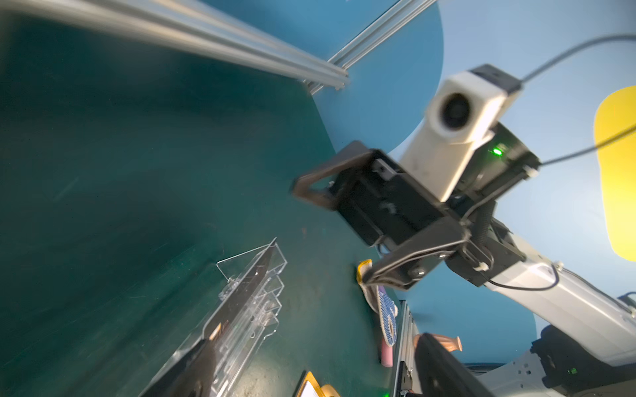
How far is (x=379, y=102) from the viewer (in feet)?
1.963

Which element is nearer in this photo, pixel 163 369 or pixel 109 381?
pixel 109 381

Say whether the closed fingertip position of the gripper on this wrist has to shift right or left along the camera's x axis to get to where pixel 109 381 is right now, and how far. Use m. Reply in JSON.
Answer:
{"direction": "left", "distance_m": 0.151}

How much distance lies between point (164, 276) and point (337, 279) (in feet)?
1.052

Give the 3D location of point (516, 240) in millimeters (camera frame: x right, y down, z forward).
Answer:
(225, 19, 245)

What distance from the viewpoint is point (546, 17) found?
1.405ft

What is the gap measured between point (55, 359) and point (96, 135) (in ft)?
0.548

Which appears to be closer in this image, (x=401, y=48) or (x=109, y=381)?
(x=109, y=381)

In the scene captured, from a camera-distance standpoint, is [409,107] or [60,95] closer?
[60,95]

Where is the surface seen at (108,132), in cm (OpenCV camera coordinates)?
(-19.0, -7.8, 20.6)

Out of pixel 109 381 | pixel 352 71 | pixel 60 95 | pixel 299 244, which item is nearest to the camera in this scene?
pixel 109 381

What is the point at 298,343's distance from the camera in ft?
1.075

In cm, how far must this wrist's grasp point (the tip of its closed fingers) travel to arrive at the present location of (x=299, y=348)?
26.2

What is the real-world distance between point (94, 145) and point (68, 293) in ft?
0.387

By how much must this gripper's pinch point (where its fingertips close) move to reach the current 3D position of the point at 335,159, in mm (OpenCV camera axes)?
(18, -95, 80)

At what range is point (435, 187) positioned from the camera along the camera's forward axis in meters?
0.176

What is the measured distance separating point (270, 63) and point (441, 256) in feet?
1.096

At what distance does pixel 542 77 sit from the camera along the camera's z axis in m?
0.458

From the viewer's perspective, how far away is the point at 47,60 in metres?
0.187

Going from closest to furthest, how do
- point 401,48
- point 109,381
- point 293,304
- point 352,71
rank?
point 109,381 → point 293,304 → point 401,48 → point 352,71

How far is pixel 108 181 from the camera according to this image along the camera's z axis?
197mm

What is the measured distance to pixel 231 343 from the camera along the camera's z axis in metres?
0.246

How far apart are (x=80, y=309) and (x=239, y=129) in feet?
0.886

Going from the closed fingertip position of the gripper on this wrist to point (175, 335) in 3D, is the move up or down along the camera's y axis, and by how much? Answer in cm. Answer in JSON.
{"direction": "down", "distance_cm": 4.8}

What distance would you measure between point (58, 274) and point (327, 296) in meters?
0.347

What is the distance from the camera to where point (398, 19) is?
1.638 ft

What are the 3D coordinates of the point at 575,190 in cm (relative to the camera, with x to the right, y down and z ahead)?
(58.9, -6.8, 49.9)
